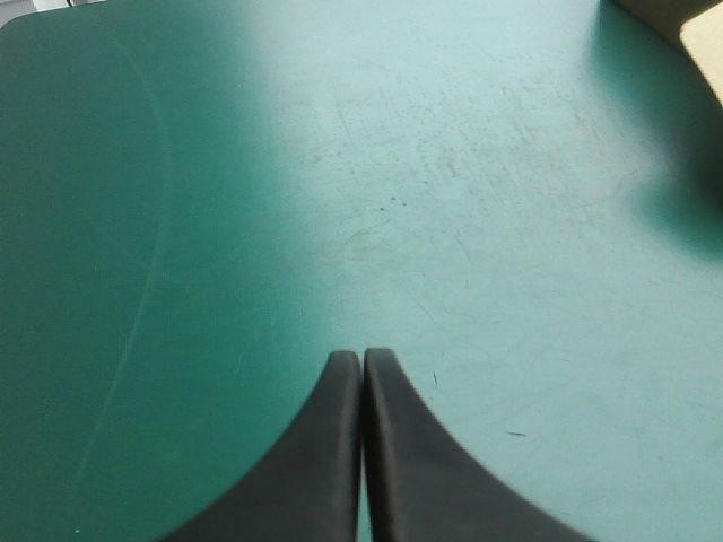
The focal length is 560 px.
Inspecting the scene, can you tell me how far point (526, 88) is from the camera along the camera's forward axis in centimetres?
47.6

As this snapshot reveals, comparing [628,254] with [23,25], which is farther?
[23,25]

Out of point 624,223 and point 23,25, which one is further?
point 23,25

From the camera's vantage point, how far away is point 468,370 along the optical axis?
309mm

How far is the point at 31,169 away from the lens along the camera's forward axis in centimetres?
42.4

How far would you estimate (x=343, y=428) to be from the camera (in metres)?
0.09

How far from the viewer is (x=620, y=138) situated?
1.413ft

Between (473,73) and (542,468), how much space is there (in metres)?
0.34

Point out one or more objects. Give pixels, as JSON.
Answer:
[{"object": "box", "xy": [678, 23]}]

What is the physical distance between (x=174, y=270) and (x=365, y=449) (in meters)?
0.28

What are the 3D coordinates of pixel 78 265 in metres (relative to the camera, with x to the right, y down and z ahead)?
(-0.179, 0.015, 0.363)

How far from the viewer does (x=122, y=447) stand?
287mm

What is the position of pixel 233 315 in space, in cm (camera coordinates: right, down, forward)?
(-7.4, 4.4, 33.6)

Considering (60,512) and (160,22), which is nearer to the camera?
(60,512)

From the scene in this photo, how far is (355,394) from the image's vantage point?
9.5 centimetres

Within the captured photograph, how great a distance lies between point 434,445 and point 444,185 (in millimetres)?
335

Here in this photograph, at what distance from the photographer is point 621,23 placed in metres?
0.54

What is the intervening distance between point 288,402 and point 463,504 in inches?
9.70
